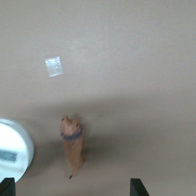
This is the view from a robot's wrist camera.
Estimate the vertical offset, in the gripper frame, from the end-effector axis to the small pale tag at (54, 67).
Options: down: 118 millimetres | up: 118 millimetres
Answer:
up: 118 millimetres
Is the small pale tag at (54, 67) still farther away than 120 millimetres along the line the tool tip is pointing?
Options: No | Yes
Answer:
Yes
Is the small pale tag at (54, 67) left or right of the gripper, and by how much?
Options: left: 44 millimetres | right: 44 millimetres
Answer:
left: 44 millimetres
